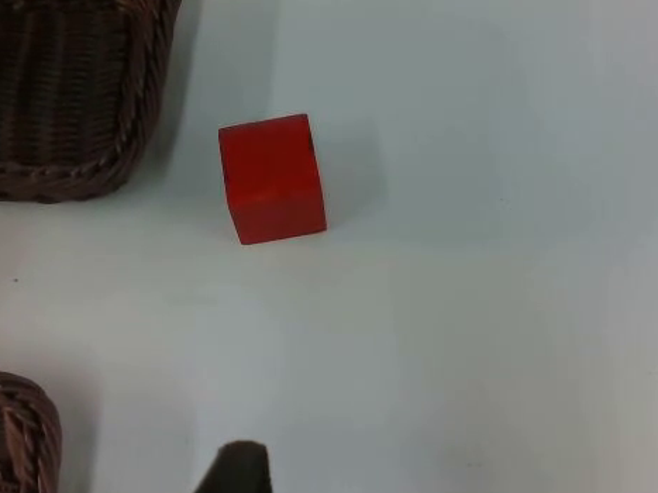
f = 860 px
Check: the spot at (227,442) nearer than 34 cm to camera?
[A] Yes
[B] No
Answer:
B
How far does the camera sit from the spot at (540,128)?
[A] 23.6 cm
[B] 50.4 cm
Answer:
B
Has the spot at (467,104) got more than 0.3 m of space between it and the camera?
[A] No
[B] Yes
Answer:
B
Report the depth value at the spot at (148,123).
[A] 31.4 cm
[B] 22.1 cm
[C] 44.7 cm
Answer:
C
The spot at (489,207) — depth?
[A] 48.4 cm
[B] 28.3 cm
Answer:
A
